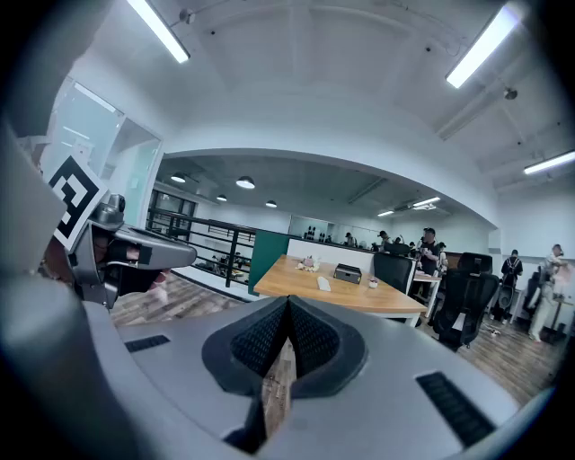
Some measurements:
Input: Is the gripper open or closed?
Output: Nearly closed, with the tips together
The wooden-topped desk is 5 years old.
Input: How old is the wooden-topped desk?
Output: The desk is 5 years old.
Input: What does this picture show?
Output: A wide-angle view past a gripper's dark fingertips into a bright office with a wooden-topped desk, black office chairs and several people in the background.
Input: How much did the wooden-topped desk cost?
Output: The photo doesn't show what the desk cost.
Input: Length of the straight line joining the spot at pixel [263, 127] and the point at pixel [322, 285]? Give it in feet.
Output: 7.2
